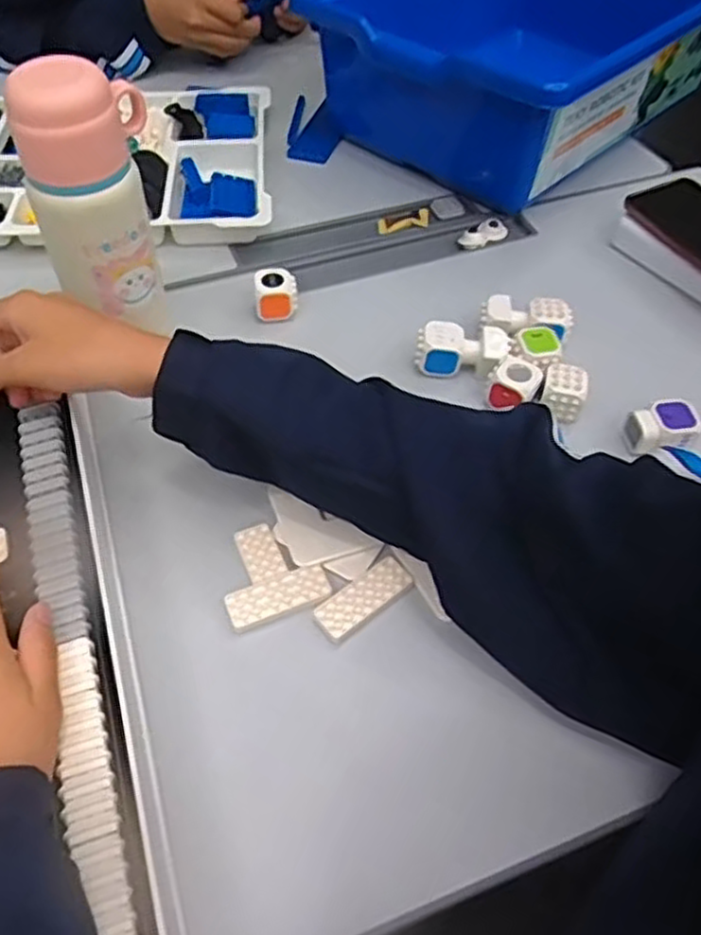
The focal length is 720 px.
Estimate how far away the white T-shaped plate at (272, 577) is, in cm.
45.5
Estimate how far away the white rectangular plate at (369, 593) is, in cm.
44.4
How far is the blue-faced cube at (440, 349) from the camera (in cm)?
55.0
